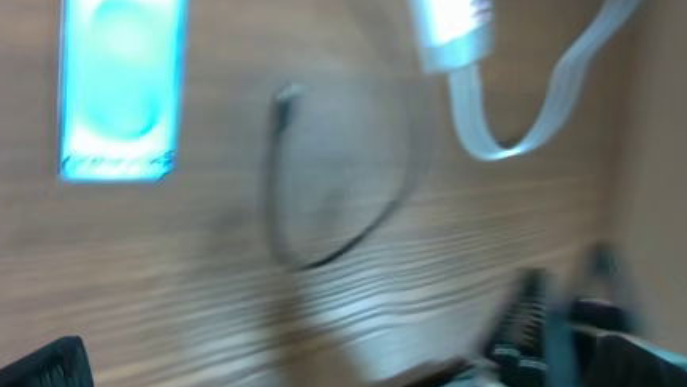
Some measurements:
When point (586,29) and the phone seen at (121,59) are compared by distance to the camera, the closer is the phone seen at (121,59).
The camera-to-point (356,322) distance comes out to 52 centimetres.
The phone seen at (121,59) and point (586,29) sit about 60 centimetres from each other.
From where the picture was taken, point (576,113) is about 71 centimetres away.
